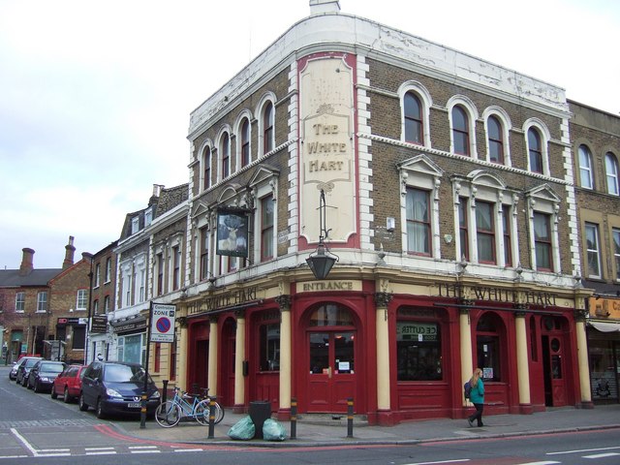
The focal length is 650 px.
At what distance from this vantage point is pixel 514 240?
2258 centimetres

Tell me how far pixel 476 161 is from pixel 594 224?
23.8 ft

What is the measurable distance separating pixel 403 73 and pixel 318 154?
4.31 m

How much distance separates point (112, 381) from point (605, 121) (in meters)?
21.9

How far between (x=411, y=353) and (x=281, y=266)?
15.4 feet

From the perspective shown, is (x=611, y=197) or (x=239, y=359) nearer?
(x=239, y=359)

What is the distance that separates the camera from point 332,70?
19.8m

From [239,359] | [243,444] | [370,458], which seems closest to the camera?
[370,458]

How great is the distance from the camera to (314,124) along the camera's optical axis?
1959cm

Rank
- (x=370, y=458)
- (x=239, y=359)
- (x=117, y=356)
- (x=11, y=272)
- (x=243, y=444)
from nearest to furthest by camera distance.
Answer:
(x=370, y=458)
(x=243, y=444)
(x=239, y=359)
(x=117, y=356)
(x=11, y=272)

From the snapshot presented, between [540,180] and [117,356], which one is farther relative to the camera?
[117,356]

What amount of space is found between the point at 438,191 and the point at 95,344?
28.5 meters

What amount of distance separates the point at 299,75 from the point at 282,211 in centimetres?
433

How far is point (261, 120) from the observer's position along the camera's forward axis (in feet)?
74.3

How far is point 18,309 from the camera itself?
68438 mm

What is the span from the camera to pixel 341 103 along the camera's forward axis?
771 inches

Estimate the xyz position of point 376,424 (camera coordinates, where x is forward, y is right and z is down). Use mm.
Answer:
(17766, 1820, 5274)

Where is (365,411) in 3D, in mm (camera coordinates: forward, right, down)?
(17969, 1545, 4958)

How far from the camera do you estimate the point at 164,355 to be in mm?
28469

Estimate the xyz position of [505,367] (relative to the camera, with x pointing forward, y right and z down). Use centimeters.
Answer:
(2142, 646, 447)

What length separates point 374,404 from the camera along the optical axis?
1791cm

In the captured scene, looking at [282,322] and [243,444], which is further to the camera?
[282,322]

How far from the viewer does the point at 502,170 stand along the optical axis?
22.9 meters
